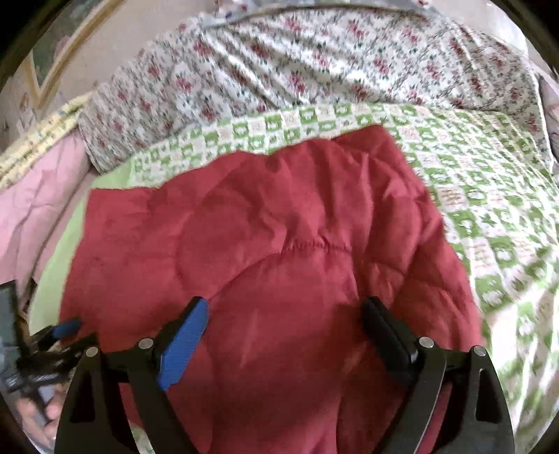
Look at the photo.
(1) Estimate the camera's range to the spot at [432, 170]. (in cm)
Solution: 25.8cm from the camera.
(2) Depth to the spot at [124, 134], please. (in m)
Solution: Close to 0.488m.
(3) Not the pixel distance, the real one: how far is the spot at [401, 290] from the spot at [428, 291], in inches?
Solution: About 0.6in, straight-line.
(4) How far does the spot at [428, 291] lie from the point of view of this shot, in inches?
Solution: The spot at [428, 291] sits about 3.7in away.
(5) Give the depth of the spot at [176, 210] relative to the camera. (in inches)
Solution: The spot at [176, 210] sits about 7.4in away.
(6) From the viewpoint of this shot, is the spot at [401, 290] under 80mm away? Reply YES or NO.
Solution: NO
